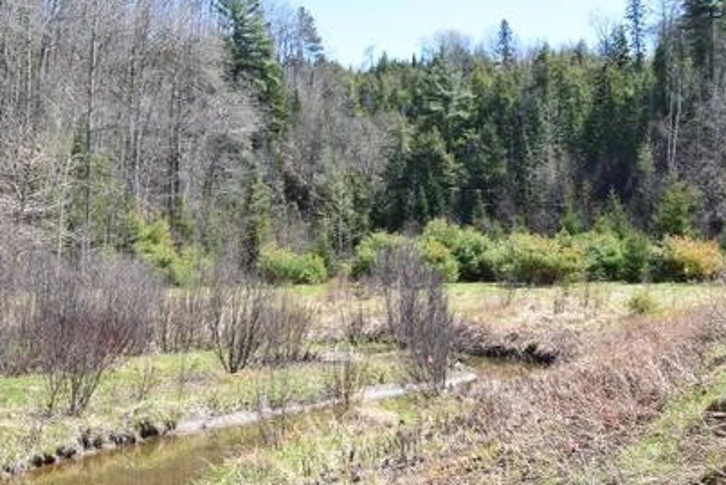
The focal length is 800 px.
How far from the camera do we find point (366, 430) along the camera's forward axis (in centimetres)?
1076

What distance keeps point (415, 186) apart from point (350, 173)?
418 cm

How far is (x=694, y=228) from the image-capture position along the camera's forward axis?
127ft

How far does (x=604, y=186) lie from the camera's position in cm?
4876

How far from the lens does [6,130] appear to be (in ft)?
108

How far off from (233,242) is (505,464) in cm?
2237

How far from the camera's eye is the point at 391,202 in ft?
160

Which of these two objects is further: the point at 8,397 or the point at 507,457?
the point at 8,397

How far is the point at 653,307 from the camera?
2090 centimetres

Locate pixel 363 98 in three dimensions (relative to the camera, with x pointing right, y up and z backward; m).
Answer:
(0.01, 11.97, -66.01)

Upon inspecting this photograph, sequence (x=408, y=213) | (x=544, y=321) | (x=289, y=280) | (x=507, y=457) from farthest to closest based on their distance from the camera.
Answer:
(x=408, y=213)
(x=289, y=280)
(x=544, y=321)
(x=507, y=457)

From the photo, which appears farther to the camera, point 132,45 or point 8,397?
point 132,45

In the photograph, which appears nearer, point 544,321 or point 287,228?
point 544,321

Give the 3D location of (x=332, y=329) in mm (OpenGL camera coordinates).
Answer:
(-876, -2482, -23004)

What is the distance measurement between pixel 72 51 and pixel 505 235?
22312mm

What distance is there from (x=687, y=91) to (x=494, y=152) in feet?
38.2

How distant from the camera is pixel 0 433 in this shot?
11.4m

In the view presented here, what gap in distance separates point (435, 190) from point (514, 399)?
1503 inches

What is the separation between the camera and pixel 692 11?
45944 mm

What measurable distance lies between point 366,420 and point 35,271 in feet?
25.5

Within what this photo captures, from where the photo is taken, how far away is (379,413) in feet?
38.8

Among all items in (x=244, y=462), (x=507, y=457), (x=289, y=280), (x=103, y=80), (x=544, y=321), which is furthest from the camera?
(x=103, y=80)

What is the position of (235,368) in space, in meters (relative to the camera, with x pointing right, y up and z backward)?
(-2.69, -2.65, -16.90)
